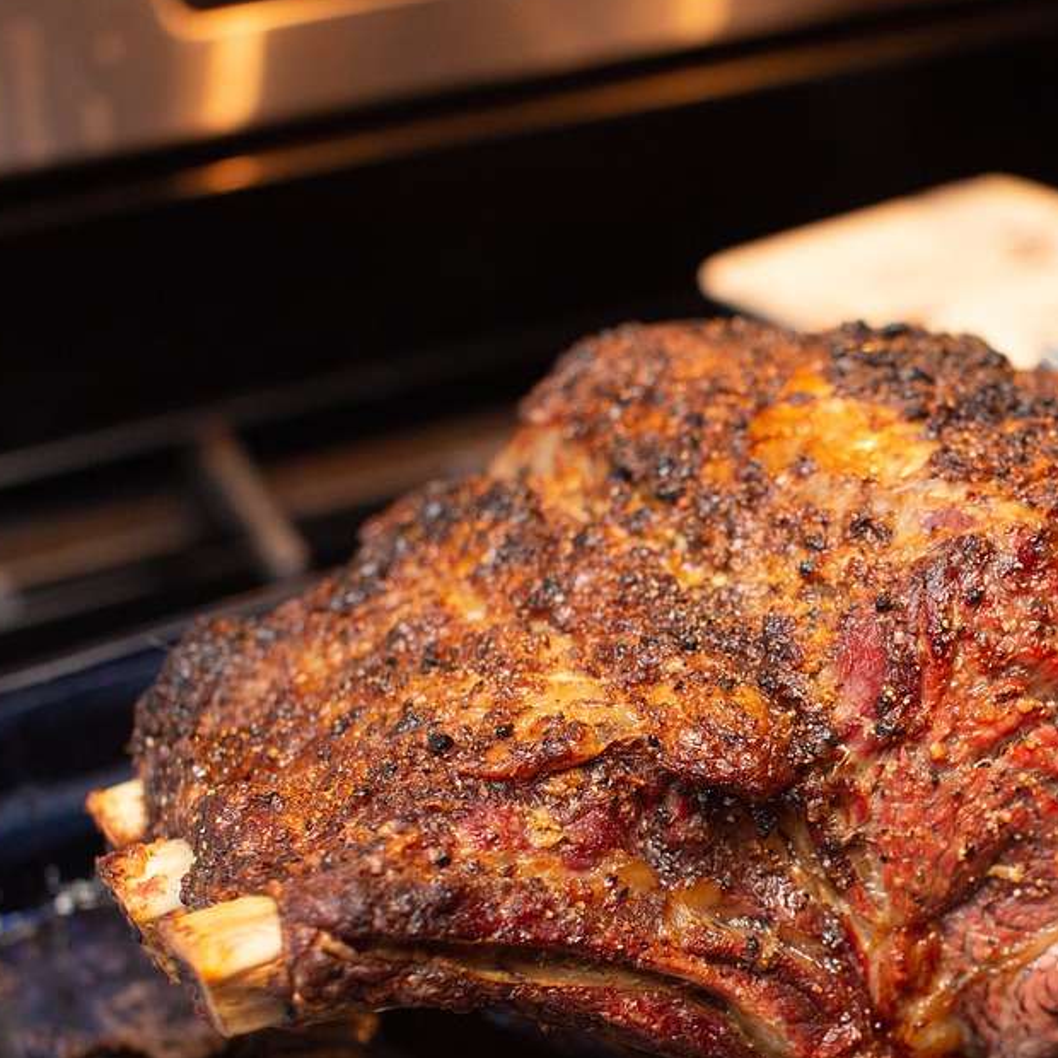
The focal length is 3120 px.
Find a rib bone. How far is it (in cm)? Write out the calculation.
Location: (229, 959)
Edges: (200, 910), (268, 1026)
Span in the image = √((268 − 200)² + (1026 − 910)²) = 134 px
Real span ≈ 2.2 cm
Distance = focal length × real span ÷ span in the image = 3120 × 2.2 ÷ 134 = 51.2 cm
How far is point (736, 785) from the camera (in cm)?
53.1
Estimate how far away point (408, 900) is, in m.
0.512
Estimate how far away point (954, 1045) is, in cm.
55.9
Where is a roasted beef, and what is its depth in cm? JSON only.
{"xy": [804, 738], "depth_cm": 53.9}
